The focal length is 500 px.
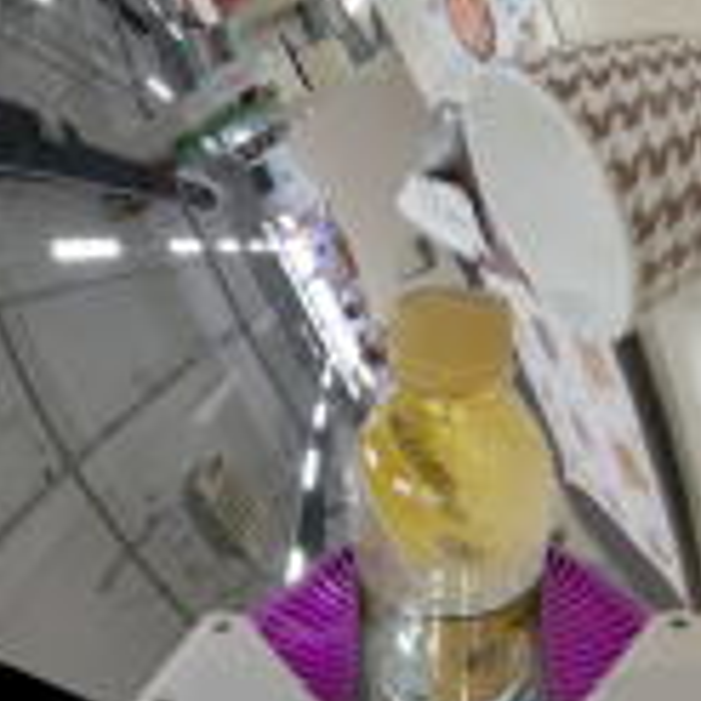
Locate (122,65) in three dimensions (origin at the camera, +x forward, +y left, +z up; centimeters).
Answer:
(603.6, 374.7, 423.4)

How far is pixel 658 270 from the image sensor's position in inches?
3.49

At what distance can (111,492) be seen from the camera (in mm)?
3945

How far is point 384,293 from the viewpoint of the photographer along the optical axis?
2.182 feet

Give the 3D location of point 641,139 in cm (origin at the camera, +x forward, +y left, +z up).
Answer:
(7.8, -5.4, 4.2)

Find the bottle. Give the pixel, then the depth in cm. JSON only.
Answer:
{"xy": [458, 492], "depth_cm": 9.6}

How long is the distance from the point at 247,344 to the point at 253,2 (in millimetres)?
6429

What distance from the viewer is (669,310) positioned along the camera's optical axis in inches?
6.85

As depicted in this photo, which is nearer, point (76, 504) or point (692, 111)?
point (692, 111)

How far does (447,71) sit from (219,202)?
8.267 meters

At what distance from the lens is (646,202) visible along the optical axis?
81 mm

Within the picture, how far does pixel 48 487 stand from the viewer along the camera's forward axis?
3.074 meters

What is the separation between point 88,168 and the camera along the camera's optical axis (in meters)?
4.479

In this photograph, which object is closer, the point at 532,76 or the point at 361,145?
the point at 532,76

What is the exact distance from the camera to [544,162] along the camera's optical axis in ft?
0.354

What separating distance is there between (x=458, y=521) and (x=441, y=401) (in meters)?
0.025

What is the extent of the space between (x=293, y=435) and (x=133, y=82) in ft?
19.635

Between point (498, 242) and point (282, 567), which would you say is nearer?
point (498, 242)

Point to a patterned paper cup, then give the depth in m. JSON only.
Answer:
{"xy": [658, 145], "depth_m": 0.078}
